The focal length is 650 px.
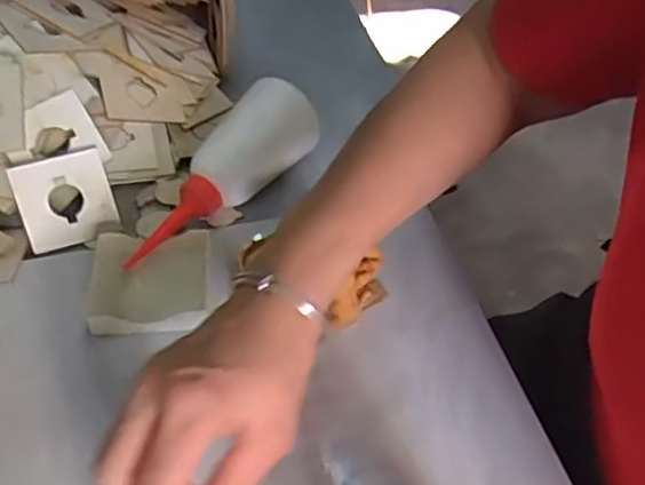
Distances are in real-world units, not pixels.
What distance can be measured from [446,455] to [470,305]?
0.351 feet

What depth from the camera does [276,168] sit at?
1.569ft

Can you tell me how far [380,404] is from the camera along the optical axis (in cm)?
38.6

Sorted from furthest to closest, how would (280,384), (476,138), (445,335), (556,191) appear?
(556,191)
(445,335)
(476,138)
(280,384)

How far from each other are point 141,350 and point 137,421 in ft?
0.43

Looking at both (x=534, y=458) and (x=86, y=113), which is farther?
(x=86, y=113)

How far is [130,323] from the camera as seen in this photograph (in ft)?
1.32

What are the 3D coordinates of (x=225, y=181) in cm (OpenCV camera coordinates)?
(-6.9, -4.4, 46.3)

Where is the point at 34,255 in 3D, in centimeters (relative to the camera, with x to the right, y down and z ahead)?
(-20.3, 0.9, 45.8)

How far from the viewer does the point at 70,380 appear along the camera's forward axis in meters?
0.39

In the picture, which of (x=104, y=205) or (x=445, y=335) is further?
(x=104, y=205)

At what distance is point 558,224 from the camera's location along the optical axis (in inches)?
52.02

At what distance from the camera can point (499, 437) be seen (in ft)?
1.21

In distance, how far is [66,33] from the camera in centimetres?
48.2

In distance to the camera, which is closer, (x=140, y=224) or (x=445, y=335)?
(x=445, y=335)

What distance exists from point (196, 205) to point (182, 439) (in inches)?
8.99

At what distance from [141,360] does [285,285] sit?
0.14 m

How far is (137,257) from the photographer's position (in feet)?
1.44

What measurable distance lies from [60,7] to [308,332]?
373mm

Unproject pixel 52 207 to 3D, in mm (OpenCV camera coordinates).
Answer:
(-194, -25, 466)

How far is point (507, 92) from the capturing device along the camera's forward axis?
1.166 feet

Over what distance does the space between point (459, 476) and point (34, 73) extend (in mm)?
399

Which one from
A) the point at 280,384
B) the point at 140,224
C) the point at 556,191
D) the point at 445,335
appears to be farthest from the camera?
the point at 556,191
